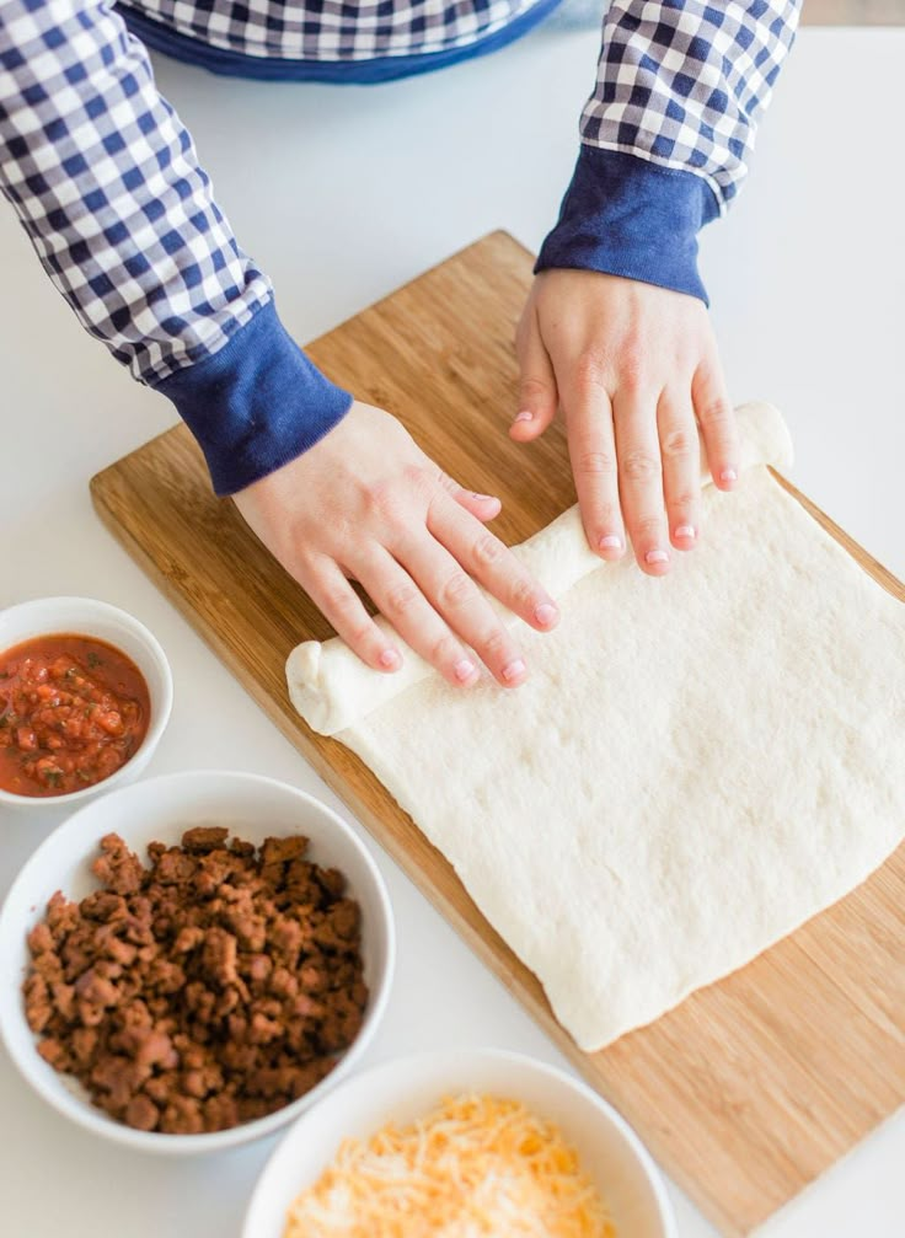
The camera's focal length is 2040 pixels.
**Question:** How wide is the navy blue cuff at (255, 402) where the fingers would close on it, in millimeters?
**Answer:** 75 millimetres, roughly.

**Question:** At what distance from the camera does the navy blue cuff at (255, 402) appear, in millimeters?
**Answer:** Roughly 1122 millimetres.

